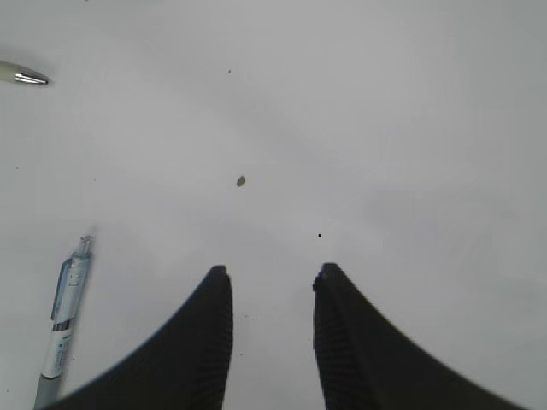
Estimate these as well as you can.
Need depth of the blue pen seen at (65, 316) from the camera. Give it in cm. 27.2 cm.
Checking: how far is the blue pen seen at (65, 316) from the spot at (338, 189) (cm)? 19.5 cm.
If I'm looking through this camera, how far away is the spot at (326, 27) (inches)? 10.4 in.
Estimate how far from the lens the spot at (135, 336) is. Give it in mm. 284 mm.
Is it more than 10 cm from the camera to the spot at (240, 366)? Yes.
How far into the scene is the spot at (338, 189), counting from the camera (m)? 0.278 m.
